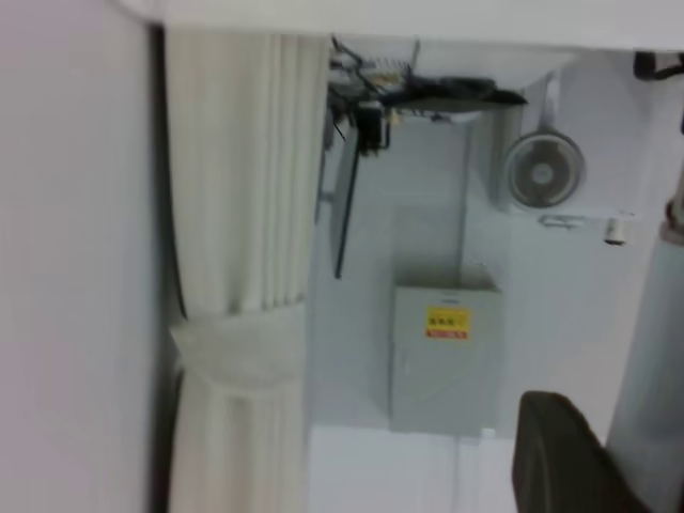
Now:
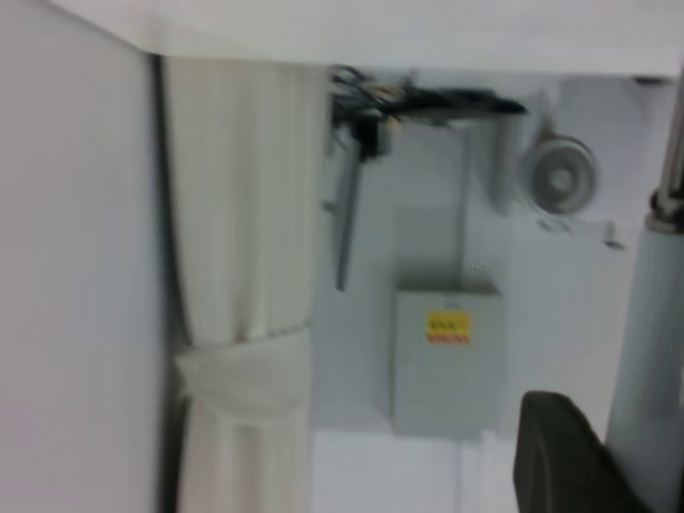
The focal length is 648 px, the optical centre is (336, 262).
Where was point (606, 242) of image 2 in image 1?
[606, 240]
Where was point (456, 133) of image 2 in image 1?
[456, 127]
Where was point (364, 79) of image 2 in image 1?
[365, 66]
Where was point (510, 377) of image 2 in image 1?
[508, 374]
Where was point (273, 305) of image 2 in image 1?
[266, 277]
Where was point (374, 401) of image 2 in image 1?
[372, 396]
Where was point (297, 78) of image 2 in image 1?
[294, 50]
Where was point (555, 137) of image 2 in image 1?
[555, 133]
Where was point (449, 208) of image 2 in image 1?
[449, 205]
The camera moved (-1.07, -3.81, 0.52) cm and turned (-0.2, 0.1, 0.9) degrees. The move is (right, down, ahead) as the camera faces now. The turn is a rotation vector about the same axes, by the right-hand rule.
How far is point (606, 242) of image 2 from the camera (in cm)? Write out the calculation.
Same point in image 1: (606, 240)
Lens distortion: small
Corrected for the turn = (606, 240) rotated by (0.2, -0.1, -0.9) degrees = (604, 234)
Disparity in y = 234 − 242 = -8 px, too small to triangulate
Depth by eye ≈ 315.5 cm
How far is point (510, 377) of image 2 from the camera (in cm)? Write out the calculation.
Same point in image 1: (508, 374)
Lens distortion: small
Corrected for the turn = (508, 374) rotated by (0.2, -0.1, -0.9) degrees = (508, 369)
Disparity in y = 369 − 377 = -8 px, too small to triangulate
Depth by eye ≈ 338.9 cm
